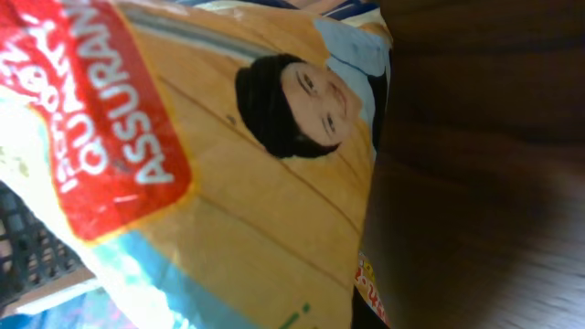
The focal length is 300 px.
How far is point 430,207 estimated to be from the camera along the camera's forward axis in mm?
120

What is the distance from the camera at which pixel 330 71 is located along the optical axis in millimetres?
78

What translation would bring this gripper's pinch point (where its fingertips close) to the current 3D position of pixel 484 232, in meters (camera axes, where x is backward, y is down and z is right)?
(-0.010, -0.010, 0.070)

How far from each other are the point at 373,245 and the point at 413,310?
1.31 inches

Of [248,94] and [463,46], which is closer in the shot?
[248,94]

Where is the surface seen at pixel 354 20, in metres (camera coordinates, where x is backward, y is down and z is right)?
(-0.115, -0.056, 0.025)

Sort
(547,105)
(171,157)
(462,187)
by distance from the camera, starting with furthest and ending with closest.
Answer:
(462,187), (547,105), (171,157)

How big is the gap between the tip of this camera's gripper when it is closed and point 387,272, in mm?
69

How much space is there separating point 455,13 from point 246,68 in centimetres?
7.8

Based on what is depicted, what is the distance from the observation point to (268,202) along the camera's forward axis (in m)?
0.060

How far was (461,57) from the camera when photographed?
99 mm

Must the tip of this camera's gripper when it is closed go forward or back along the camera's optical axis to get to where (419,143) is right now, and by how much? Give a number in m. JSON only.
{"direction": "forward", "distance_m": 0.023}

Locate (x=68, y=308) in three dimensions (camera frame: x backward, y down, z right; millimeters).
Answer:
(-880, 436, -665)

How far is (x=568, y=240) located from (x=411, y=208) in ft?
0.164

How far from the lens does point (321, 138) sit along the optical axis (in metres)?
0.071

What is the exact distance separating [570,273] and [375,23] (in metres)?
0.104

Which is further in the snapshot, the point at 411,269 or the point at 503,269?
the point at 411,269

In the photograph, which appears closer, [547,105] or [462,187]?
[547,105]

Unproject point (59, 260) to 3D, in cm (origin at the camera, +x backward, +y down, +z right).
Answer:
(-51.8, 17.3, -40.5)

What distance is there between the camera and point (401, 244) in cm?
13.4

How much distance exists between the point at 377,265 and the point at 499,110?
0.089m

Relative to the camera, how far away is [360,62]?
0.287 ft

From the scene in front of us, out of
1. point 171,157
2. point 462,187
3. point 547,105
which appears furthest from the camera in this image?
point 462,187

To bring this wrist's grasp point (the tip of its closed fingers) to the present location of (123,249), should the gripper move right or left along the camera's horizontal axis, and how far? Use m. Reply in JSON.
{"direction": "left", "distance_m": 0.027}

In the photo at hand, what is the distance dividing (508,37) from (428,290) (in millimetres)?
102

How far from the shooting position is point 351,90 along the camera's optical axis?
82 mm

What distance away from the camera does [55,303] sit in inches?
33.98
